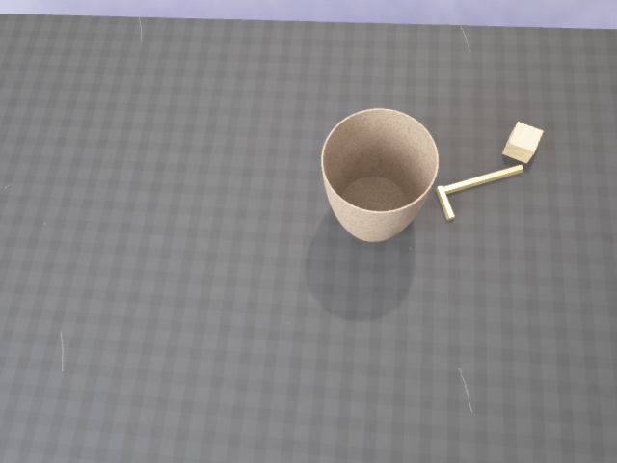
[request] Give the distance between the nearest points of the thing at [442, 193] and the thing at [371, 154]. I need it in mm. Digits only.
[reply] 27
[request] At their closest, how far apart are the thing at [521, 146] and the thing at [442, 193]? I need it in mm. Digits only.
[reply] 6
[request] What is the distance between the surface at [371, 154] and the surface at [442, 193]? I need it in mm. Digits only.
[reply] 76
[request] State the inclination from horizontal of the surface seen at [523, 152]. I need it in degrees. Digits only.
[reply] 89
